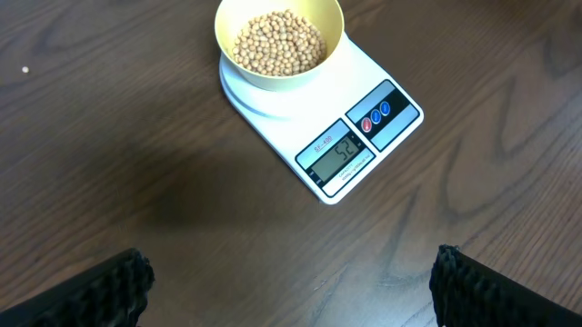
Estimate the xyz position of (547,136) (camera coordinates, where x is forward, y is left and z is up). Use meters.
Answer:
(0.336, -0.293, 0.031)

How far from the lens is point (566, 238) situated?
0.988 feet

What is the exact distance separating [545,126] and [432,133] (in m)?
0.136

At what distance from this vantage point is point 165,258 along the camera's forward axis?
0.284 metres

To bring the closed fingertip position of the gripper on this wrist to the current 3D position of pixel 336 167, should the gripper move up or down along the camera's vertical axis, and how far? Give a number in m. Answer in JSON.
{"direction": "up", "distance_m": 0.030}

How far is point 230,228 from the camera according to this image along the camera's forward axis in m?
0.294

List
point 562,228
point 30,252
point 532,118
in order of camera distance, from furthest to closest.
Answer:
point 532,118 → point 562,228 → point 30,252

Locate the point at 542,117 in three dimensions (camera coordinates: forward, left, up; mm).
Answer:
(343, -292, 54)

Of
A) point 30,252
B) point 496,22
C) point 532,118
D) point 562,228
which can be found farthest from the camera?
point 496,22

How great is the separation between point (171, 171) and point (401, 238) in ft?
0.810

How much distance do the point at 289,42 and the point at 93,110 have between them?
232mm

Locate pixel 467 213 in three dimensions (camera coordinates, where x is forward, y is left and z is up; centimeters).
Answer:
(30.6, -18.2, -5.1)

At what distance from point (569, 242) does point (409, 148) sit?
18.5 centimetres

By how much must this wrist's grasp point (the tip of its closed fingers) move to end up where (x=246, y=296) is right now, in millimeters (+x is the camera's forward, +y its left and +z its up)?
(181, 42, -91)

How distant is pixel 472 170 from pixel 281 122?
0.703ft

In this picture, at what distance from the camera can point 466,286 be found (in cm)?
7.9

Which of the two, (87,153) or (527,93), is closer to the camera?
(87,153)

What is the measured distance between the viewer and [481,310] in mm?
74

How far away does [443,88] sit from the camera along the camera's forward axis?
351mm

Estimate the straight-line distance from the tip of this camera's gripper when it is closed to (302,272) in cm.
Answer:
20.2

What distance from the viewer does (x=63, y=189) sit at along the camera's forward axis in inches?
11.88

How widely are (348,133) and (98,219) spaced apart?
26.8cm

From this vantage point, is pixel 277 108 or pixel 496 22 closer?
pixel 277 108

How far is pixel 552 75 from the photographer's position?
36.1 centimetres

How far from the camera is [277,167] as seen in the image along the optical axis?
0.315 meters

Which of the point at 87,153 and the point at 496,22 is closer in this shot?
the point at 87,153

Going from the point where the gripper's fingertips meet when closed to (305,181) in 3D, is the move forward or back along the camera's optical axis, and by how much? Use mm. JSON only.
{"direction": "forward", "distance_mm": 198}
